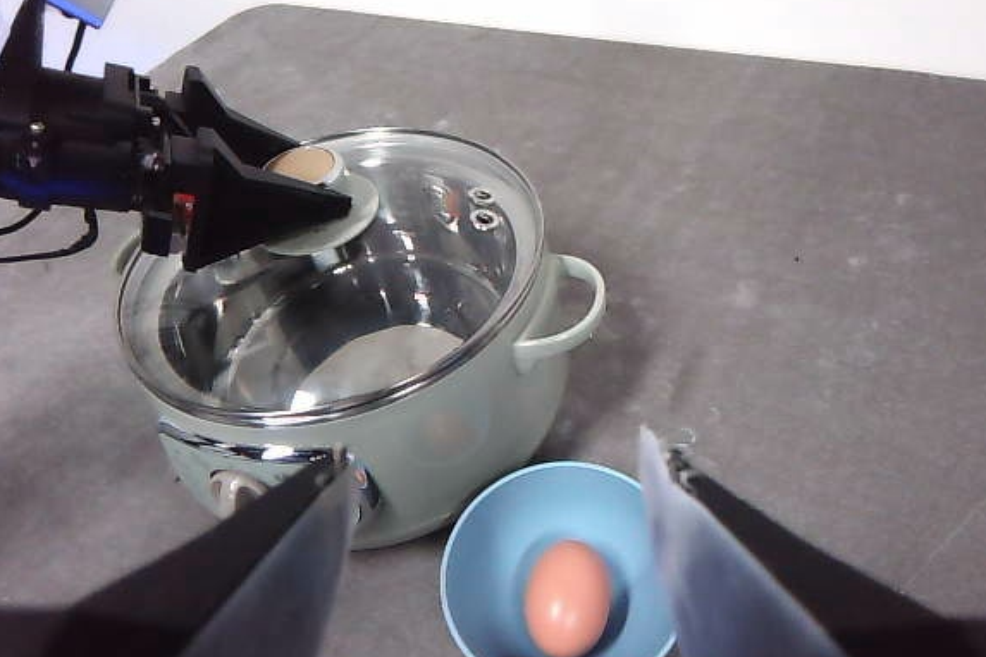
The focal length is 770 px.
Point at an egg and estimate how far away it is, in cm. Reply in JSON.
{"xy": [566, 597], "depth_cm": 38.0}
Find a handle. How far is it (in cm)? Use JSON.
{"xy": [529, 351], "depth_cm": 39.2}
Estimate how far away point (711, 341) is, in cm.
53.4
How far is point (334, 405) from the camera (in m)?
0.36
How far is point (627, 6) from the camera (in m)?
0.81
